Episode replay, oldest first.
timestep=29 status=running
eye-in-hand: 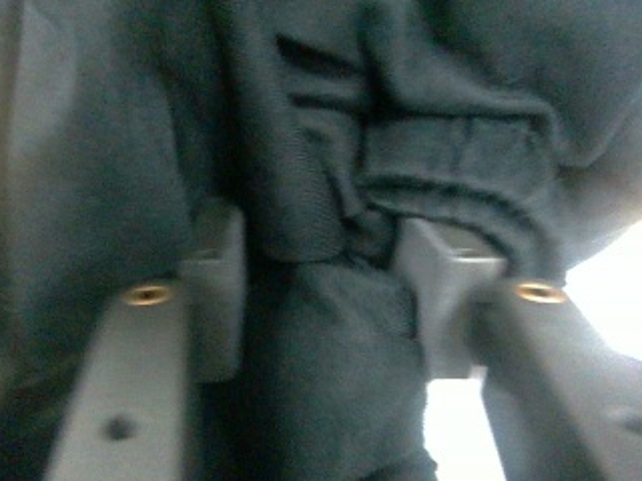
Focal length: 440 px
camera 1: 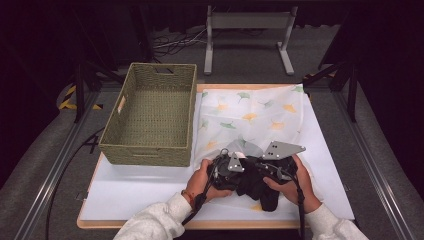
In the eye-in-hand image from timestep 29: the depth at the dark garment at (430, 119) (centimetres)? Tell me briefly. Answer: 9.5cm, roughly.
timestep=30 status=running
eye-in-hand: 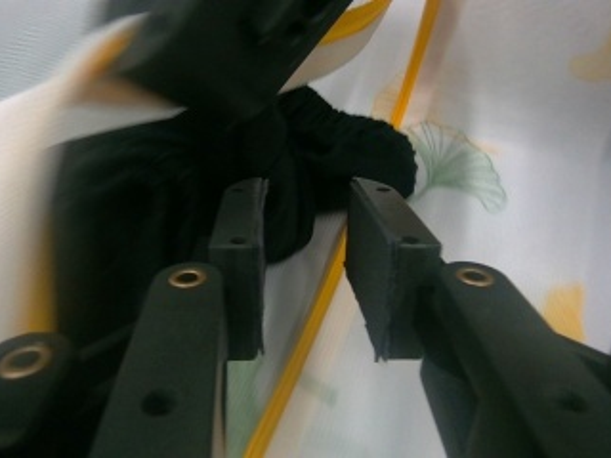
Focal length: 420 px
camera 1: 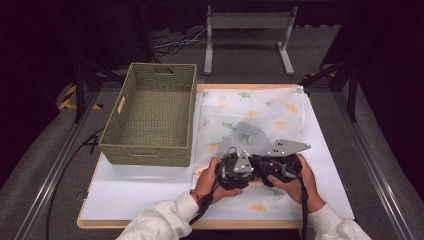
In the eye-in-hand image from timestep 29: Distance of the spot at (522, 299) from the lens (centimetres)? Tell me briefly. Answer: The spot at (522, 299) sits about 7.1cm away.
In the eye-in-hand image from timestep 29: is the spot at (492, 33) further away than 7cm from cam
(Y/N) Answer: Y.
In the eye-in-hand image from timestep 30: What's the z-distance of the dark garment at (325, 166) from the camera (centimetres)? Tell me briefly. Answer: I'd estimate 15.7cm.
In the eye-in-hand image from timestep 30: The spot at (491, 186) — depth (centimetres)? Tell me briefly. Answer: Depth: 18.6cm.
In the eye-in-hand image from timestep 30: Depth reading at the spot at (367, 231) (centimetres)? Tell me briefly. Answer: I'd say 9.2cm.
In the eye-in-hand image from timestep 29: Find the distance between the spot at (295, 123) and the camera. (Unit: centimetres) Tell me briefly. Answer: It's about 8.9cm away.
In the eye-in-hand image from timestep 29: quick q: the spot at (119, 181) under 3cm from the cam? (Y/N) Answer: N.
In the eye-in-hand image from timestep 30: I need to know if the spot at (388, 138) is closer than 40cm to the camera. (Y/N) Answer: Y.
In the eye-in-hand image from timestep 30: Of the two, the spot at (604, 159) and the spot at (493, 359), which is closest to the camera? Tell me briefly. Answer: It looks like the spot at (493, 359) is nearer.
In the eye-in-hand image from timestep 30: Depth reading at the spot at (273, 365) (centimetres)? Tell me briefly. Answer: Roughly 14.6cm from the viewpoint.
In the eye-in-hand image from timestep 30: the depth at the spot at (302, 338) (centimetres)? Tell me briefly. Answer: About 15.1cm from the camera.
